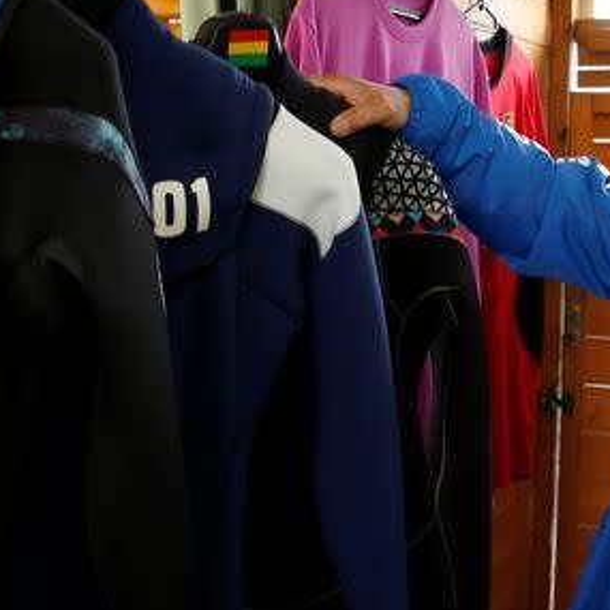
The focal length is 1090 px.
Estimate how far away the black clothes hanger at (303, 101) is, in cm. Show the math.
Edge pixels: (218, 15), (379, 170)
True span ≈ 26.7 cm
Span in pixels = sqrt((379 - 218)^2 + (170 - 15)^2) = 223 px
Distance from the camera = focal length * true span / span in pixels = 1090 * 26.7 / 223 = 130.5 cm
